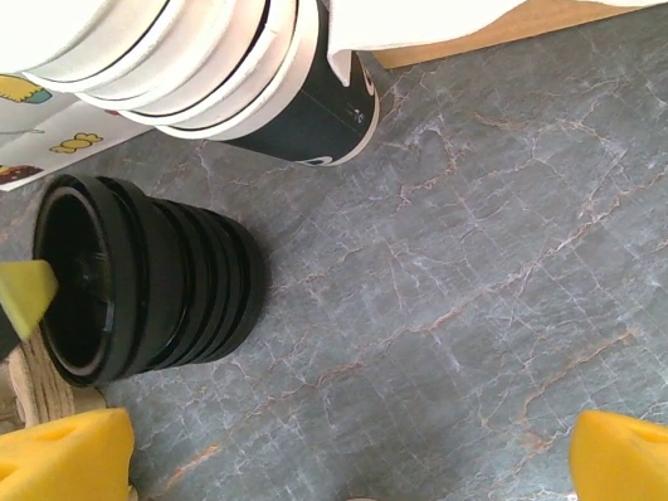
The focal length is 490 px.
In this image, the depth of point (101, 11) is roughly 0.118 m.
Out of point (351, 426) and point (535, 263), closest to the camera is point (535, 263).
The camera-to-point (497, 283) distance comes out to 0.239 m.
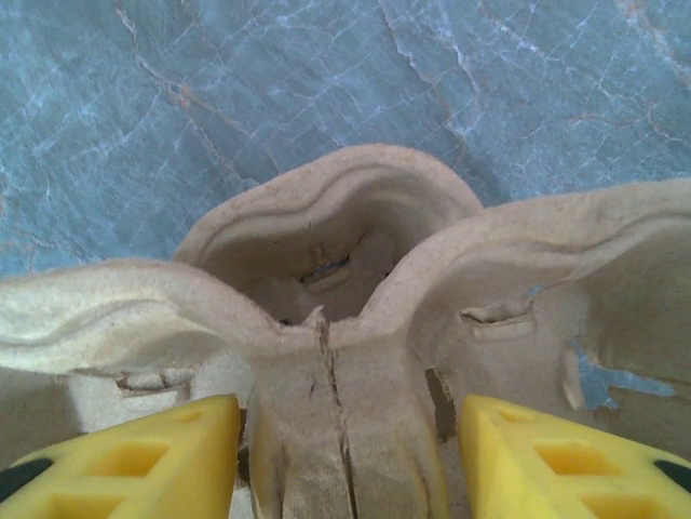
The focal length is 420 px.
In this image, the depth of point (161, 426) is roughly 0.074 m.
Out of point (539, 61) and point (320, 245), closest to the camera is point (320, 245).
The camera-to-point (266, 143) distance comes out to 0.186 m.
